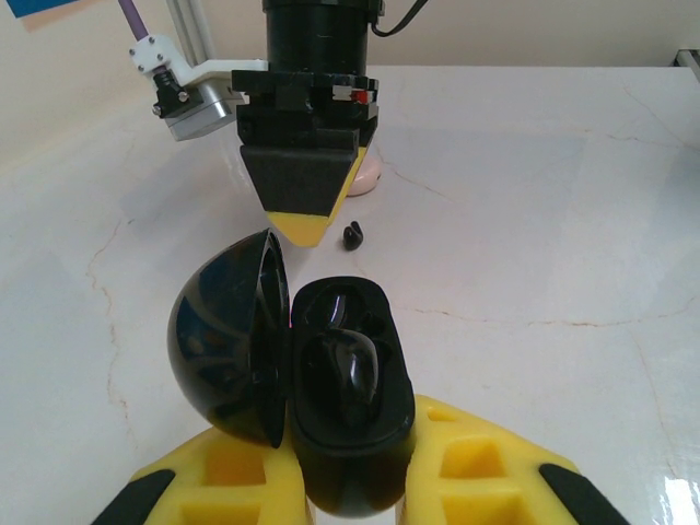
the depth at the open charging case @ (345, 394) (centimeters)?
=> 7.0 centimeters
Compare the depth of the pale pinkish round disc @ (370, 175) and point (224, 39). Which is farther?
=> point (224, 39)
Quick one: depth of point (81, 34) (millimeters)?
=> 582 millimeters
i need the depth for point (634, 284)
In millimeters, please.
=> 259 millimeters
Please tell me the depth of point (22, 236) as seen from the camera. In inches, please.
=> 14.9 inches
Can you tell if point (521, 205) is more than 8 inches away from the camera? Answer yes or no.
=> yes
